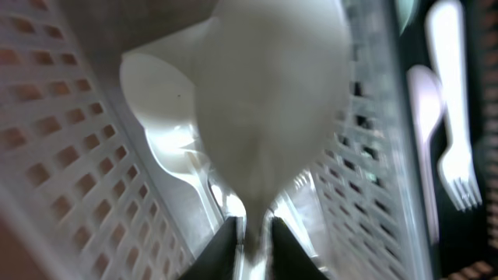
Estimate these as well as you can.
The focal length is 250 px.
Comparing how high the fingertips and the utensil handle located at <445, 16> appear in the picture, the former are lower.
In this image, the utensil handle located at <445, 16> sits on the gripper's right.
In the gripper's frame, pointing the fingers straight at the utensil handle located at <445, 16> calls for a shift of 0.131 metres right and 0.073 metres up.
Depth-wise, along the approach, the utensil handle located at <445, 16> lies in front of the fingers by 0.117 metres.
